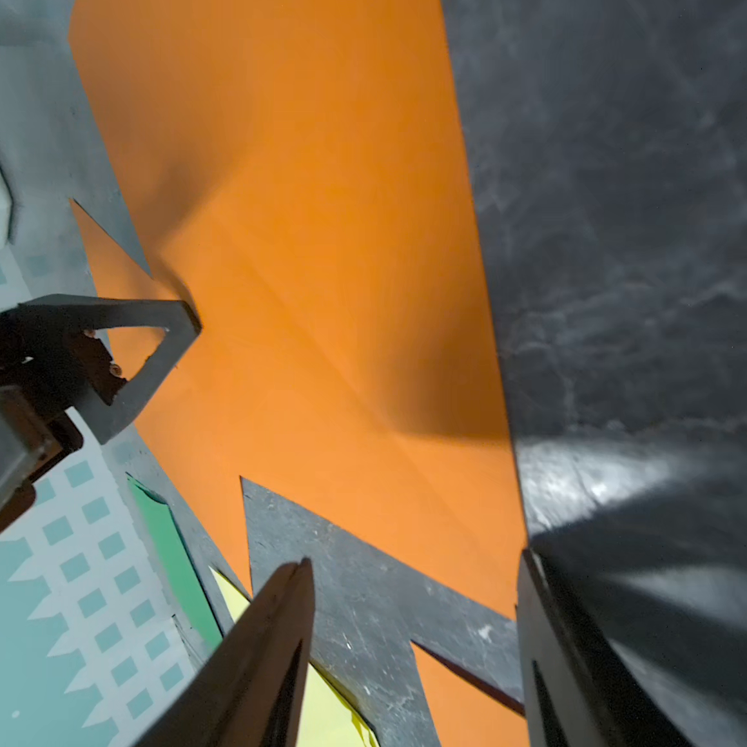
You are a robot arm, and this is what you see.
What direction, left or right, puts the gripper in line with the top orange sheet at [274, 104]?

left

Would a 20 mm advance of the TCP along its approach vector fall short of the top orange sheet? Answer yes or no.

Yes

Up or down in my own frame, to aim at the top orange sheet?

up

